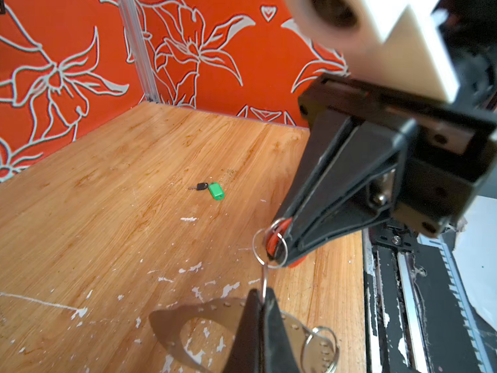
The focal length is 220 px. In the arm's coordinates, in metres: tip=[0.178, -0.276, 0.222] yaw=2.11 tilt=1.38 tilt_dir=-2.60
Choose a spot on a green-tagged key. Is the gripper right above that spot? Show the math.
Green-tagged key: pixel (214, 187)
Spot straight below the gripper: below the picture
Gap right in the picture ≈ -0.091 m
Gap up in the picture ≈ 0.299 m
Picture right, in the arm's axes = (cos(yaw), sin(yaw)) = (cos(2.11), sin(2.11)) = (-0.513, 0.858)
Picture up, in the arm's axes = (-sin(yaw), cos(yaw)) = (-0.858, -0.513)
Move = gap right × picture right + gap up × picture up = -0.091 × (-0.513, 0.858) + 0.299 × (-0.858, -0.513) = (-0.210, -0.231) m
Goal = tip + move = (0.178, -0.276) + (-0.210, -0.231) = (-0.032, -0.507) m
Length of the move = √((-0.210)² + (-0.231)²) = 0.312 m
Lined up (within 0.02 m)? 0.312 ≥ 0.02, so no
